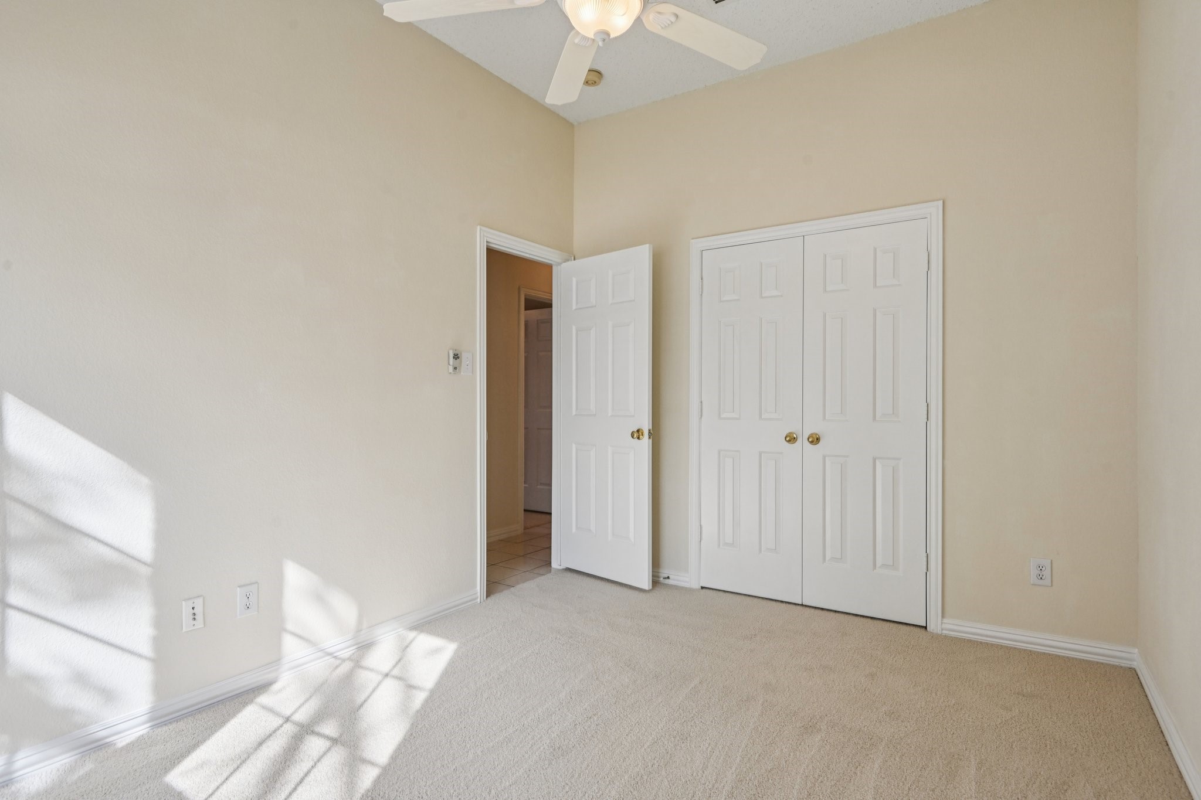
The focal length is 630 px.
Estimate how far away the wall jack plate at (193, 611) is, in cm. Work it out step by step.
Endpoints: (192, 597), (192, 630)
Real span ≈ 12.0 cm
Apparent span = 630 − 597 = 33 px
Distance from the camera = focal length × real span / apparent span = 630 × 12.0 / 33 = 229.1 cm
